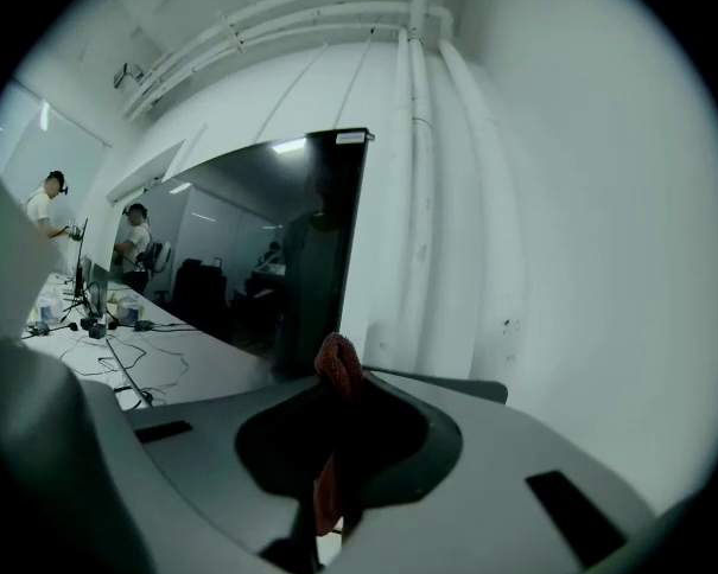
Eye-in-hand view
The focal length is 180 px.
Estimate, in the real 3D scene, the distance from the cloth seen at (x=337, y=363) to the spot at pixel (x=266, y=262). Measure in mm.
81 millimeters
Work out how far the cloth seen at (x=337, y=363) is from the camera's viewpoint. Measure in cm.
9.0 centimeters
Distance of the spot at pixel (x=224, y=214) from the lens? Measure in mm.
124 millimeters
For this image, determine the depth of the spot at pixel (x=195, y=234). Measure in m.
0.131 meters
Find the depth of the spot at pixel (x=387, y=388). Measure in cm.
8.5 centimeters
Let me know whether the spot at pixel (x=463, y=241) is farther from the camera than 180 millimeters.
Yes
